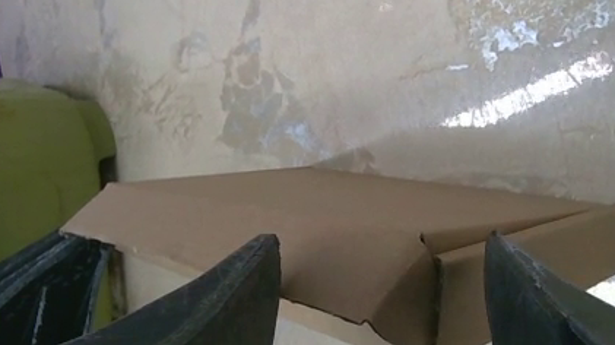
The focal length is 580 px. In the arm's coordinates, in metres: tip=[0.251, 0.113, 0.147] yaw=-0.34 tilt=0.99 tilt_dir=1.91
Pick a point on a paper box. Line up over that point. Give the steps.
Paper box: at (380, 250)
Going straight down, the gripper lands at: (395, 243)
Error right in the image ≈ -0.002 m
Error up in the image ≈ -0.002 m
Image right, in the arm's axes = (cos(yaw), sin(yaw)) = (cos(-0.34), sin(-0.34)) = (0.943, -0.333)
Image up, in the arm's axes = (-sin(yaw), cos(yaw)) = (0.333, 0.943)
Move = error right × image right + error up × image up = -0.002 × (0.943, -0.333) + (-0.002) × (0.333, 0.943) = (-0.003, -0.001) m
Target = tip + move = (0.251, 0.113) + (-0.003, -0.001) = (0.248, 0.112) m
Length of the move = √((-0.003)² + (-0.001)²) = 0.003 m
Lined up before the move (within 0.02 m)? 0.003 < 0.02, so yes
